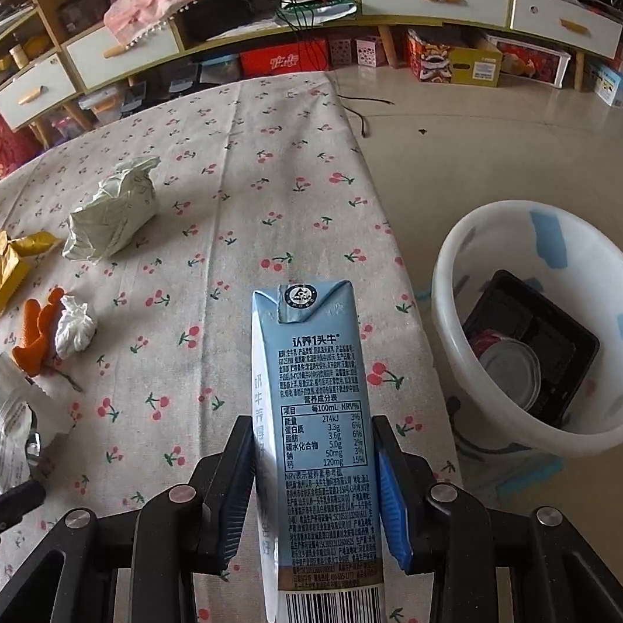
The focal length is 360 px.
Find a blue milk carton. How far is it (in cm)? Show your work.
Pixel: (320, 450)
Edges: (256, 470), (375, 461)
Apparent size = sqrt((375 - 256)**2 + (470 - 461)**2) = 119 px
True size ~ 3.2 cm
Depth = focal length * true size / apparent size = 360 * 3.2 / 119 = 9.7 cm
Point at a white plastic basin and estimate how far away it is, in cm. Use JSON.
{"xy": [545, 327], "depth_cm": 26.9}
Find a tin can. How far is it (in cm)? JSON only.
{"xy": [510, 374], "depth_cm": 20.4}
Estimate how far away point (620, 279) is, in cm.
20.7
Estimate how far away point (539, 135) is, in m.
0.723
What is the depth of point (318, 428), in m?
0.094
